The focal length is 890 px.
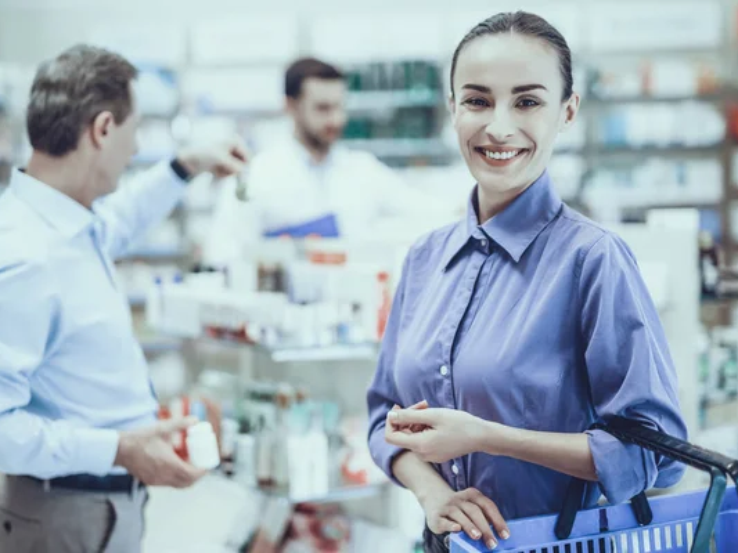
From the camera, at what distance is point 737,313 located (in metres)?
7.93

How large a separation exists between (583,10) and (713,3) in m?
1.15

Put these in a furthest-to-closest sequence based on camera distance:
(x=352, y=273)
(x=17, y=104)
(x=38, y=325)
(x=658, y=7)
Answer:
(x=658, y=7) > (x=17, y=104) > (x=352, y=273) > (x=38, y=325)

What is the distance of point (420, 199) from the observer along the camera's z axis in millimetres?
4283

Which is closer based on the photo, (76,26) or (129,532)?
(129,532)

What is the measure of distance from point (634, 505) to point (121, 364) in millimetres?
1228

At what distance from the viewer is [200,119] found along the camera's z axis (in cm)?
835

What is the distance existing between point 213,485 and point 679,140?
5.86 m

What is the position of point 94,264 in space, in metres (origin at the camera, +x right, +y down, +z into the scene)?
(-0.64, -0.03, 2.09)

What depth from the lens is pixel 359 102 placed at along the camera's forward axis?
813 cm

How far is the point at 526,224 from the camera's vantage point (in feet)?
4.85

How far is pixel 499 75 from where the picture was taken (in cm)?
139

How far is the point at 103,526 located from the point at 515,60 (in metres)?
1.42

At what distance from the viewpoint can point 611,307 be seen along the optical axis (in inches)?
51.7

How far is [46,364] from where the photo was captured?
1.98 meters

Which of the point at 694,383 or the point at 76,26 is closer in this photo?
the point at 694,383

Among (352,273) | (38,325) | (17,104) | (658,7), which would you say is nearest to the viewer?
(38,325)

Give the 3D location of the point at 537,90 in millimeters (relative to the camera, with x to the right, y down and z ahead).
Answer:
(265, -292, 1394)

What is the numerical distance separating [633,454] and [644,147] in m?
7.32

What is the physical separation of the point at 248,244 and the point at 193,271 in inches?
9.3

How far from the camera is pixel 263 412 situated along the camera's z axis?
2.89 m

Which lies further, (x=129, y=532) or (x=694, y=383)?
(x=694, y=383)

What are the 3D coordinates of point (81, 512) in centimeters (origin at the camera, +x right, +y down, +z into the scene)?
(-66, 54, 204)
